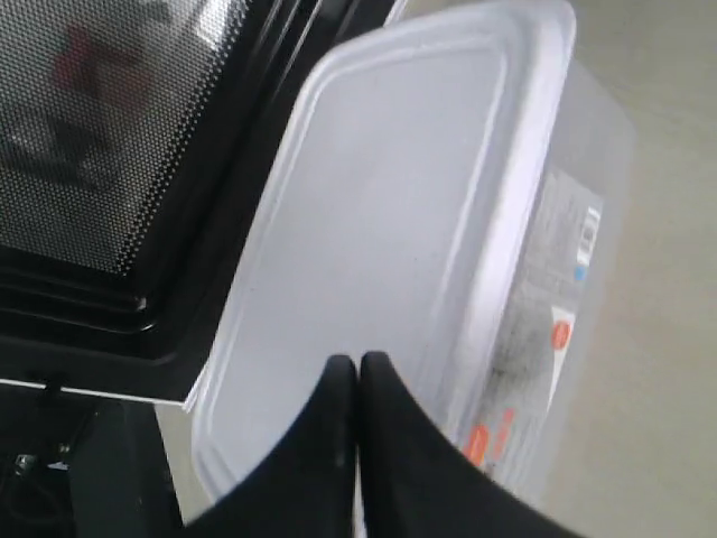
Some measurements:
Locate the lid with one point. If it isn't there, say "can't see it".
(381, 213)
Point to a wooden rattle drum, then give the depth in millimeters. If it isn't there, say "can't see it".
can't see it
